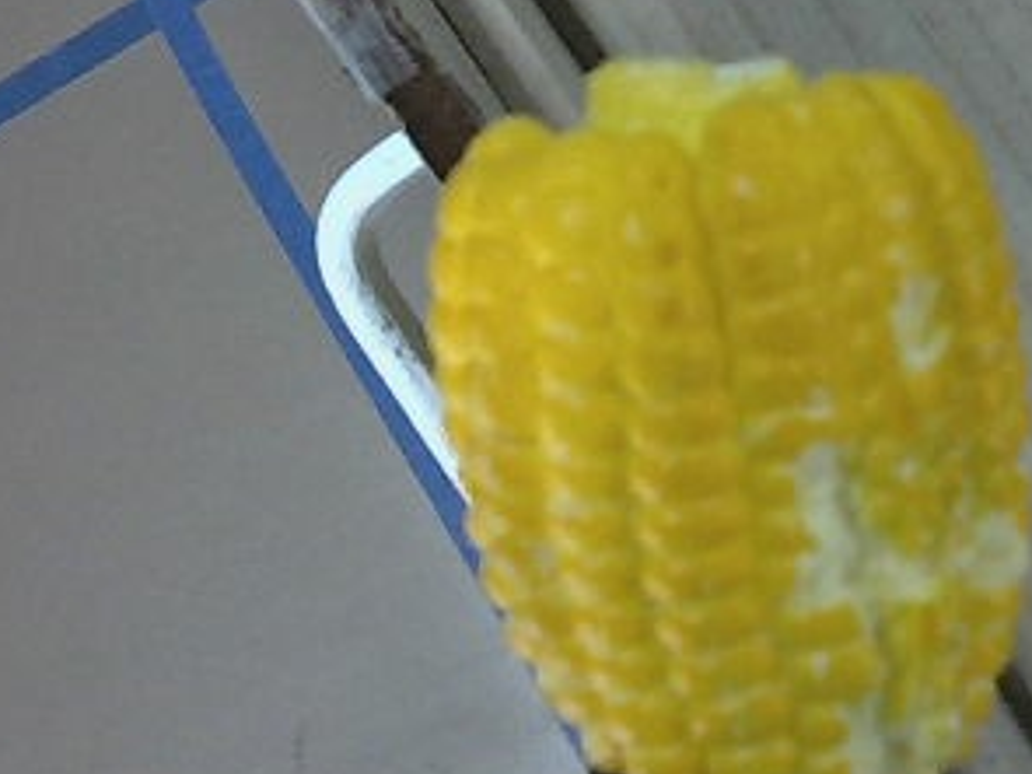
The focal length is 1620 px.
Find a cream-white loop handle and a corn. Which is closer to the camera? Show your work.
Cream-white loop handle: at (383, 320), depth ≈ 28.2 cm
Corn: at (732, 355), depth ≈ 12.5 cm
Depths: 12.5 < 28.2
Closer: corn
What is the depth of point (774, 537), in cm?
12.7
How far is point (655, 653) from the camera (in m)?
0.129
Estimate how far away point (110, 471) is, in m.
0.434
